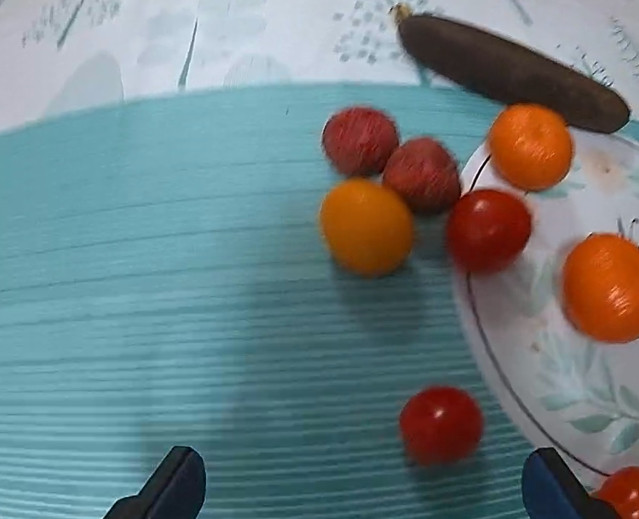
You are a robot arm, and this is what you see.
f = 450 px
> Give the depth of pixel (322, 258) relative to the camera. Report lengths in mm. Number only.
172
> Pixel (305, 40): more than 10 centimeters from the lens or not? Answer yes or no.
yes
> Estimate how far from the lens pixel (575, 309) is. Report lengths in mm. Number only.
148
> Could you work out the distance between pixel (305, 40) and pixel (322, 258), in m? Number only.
0.138
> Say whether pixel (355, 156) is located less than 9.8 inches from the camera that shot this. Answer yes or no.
yes
